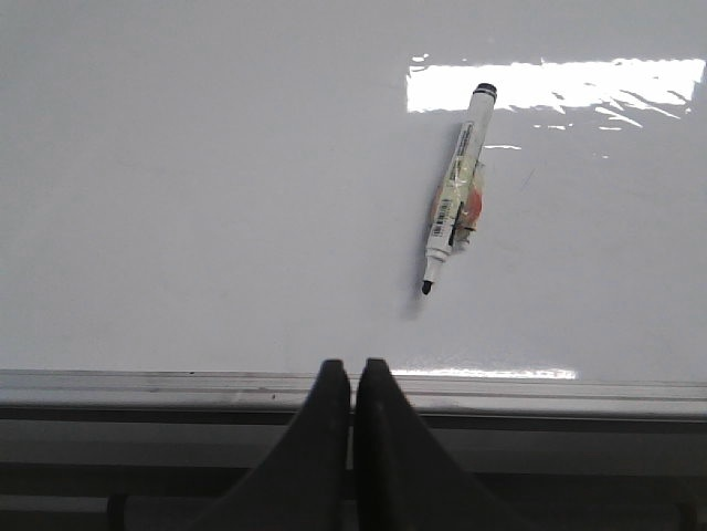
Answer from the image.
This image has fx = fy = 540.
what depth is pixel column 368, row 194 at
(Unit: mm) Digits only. 346
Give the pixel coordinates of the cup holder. No cup holder in this image.
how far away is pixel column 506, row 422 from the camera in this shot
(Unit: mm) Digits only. 311
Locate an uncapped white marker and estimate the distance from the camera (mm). column 455, row 196, 319 mm
